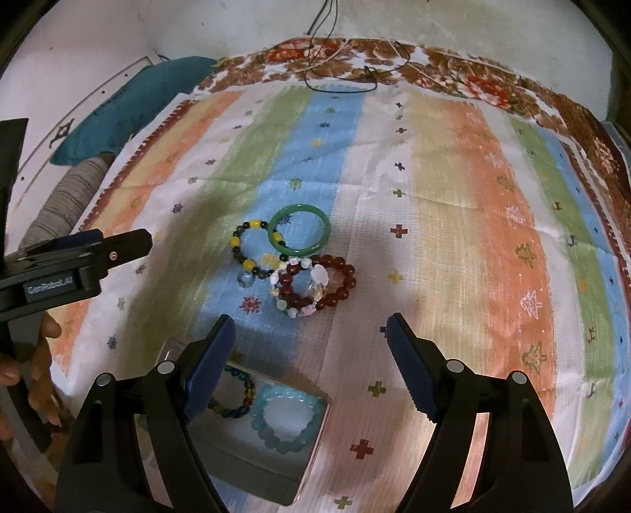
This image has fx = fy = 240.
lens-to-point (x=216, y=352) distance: 9.2 centimetres
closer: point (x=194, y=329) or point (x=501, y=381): Point (x=501, y=381)
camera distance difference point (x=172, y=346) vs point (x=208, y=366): 9.0 centimetres
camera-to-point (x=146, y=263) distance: 29.1 centimetres
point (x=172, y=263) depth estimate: 28.6 centimetres
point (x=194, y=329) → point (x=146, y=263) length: 14.3 centimetres
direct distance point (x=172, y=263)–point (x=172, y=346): 15.0 centimetres
